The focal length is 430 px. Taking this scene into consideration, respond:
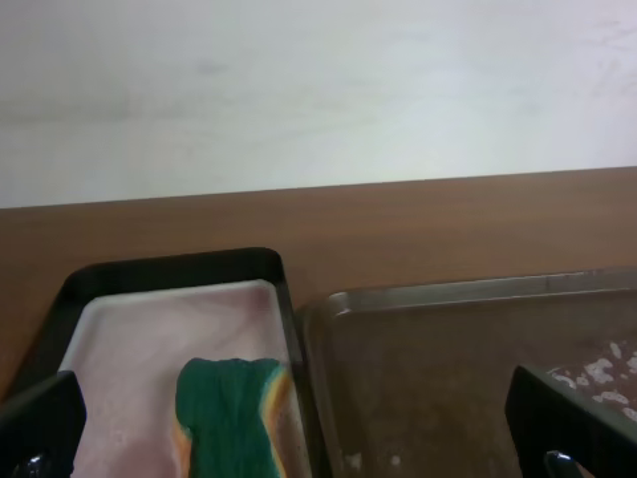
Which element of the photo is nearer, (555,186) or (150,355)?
(150,355)

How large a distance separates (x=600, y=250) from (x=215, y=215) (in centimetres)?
44.7

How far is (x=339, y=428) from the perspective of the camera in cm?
27.7

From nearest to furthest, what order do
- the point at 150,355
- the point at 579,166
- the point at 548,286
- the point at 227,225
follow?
the point at 150,355, the point at 548,286, the point at 227,225, the point at 579,166

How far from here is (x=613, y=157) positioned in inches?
27.17

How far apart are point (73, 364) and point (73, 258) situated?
7.24 inches

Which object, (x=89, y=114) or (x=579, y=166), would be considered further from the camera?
(x=579, y=166)

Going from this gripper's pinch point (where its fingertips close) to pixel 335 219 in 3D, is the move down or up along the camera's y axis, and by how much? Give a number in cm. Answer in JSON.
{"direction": "up", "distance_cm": 5.8}

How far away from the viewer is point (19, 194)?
59.1cm

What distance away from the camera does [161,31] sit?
51.9 cm

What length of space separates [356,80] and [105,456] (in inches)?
20.03

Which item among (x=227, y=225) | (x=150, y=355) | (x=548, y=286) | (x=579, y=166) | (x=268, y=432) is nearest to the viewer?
(x=268, y=432)

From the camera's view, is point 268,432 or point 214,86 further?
point 214,86

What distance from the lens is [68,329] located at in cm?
34.1

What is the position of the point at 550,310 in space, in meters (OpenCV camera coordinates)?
(0.202, 0.062, 0.384)

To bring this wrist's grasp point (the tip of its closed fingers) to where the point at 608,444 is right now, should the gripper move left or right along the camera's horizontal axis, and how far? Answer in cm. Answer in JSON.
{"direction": "right", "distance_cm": 4.9}

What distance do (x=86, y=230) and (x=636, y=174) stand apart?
0.790 meters

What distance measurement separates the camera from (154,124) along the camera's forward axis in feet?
1.869

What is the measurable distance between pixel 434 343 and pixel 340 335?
75 millimetres

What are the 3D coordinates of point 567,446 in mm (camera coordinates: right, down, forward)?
(43, 36, 76)

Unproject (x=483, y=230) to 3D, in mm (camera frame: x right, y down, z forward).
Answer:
(195, -10, 520)

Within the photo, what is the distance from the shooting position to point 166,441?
0.262m

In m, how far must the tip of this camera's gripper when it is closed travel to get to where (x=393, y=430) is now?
0.208

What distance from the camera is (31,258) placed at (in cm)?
45.9

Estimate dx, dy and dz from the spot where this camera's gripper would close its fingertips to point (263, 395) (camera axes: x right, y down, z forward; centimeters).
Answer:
(-2.8, 6.1, 16.7)

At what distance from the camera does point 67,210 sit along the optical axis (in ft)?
1.857

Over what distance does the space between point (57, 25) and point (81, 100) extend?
0.087m
